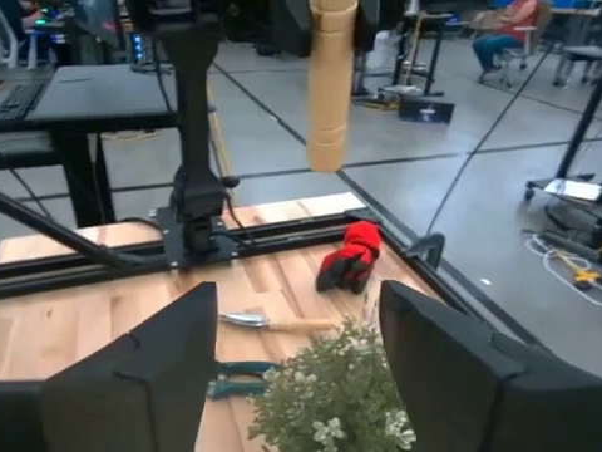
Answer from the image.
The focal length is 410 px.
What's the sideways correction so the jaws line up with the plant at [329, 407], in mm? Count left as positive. -36
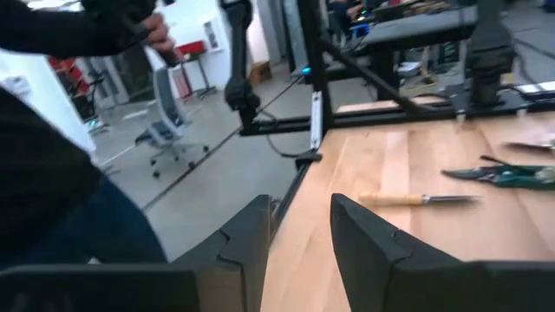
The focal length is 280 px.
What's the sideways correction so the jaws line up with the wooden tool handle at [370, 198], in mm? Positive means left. -144
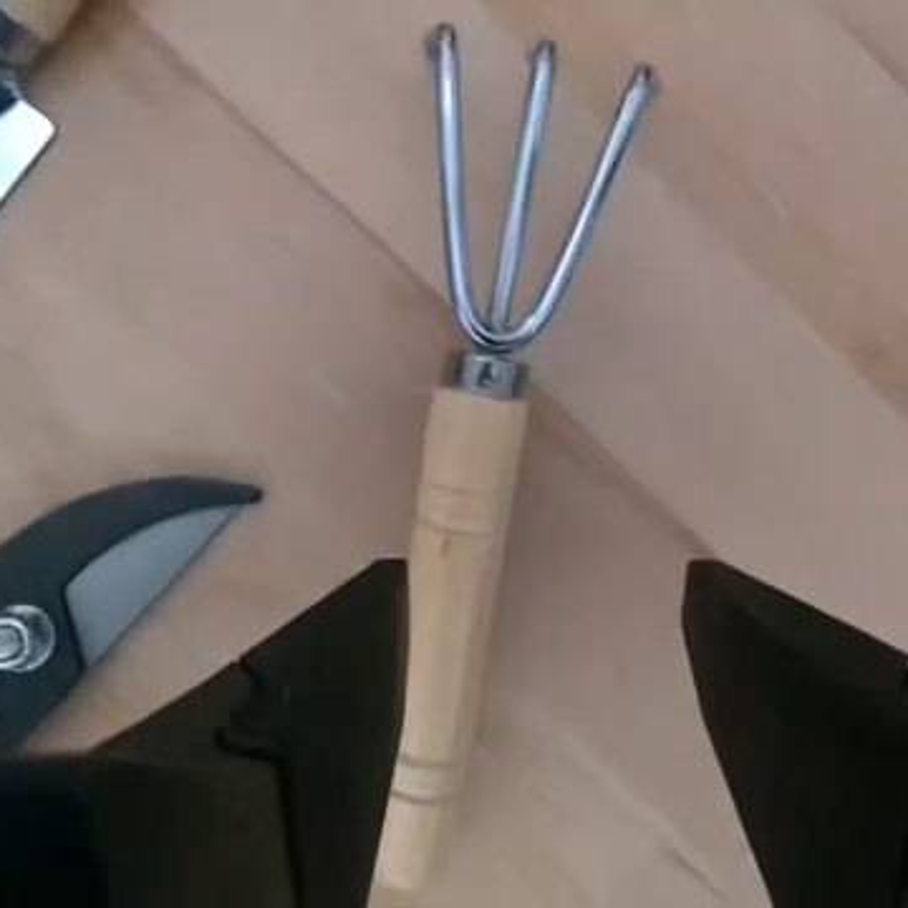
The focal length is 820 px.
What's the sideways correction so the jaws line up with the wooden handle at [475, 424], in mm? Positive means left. 11
